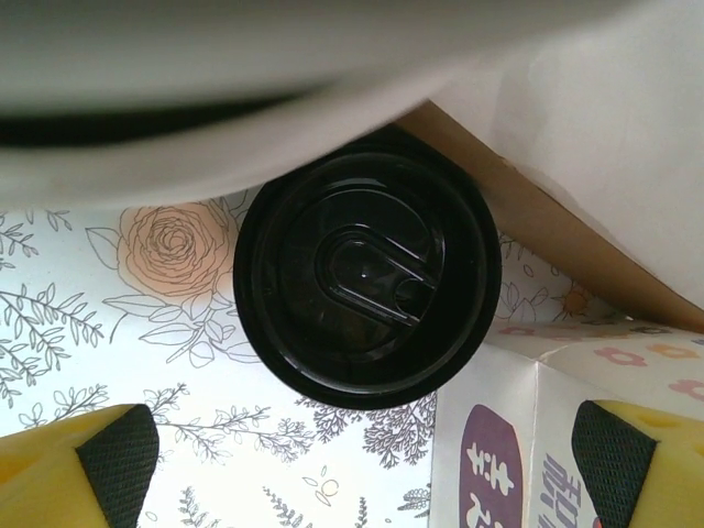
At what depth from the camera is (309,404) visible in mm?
173

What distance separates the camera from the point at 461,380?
0.569ft

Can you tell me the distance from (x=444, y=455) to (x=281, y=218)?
12.5 centimetres

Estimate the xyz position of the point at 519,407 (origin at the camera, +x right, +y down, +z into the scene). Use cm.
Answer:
(5.5, 4.8, 14.2)

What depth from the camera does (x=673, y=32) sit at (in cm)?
15.9

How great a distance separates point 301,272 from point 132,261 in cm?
5.9

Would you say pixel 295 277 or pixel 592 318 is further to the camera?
pixel 592 318

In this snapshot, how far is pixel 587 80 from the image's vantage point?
0.482ft

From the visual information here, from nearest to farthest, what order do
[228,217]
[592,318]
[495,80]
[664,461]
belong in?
[664,461]
[495,80]
[228,217]
[592,318]

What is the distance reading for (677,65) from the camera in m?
0.161

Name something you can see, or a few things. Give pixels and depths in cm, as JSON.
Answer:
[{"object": "black lid", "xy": [369, 281], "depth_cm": 15.6}]

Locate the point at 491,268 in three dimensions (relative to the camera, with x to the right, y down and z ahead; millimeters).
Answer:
(47, 1, 148)

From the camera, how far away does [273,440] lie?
169mm

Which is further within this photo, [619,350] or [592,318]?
[592,318]

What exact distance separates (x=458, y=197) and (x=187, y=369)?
0.375ft

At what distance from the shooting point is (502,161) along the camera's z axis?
13.3 cm

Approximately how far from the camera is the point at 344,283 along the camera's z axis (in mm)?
154

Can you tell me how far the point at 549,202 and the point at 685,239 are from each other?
0.073 meters
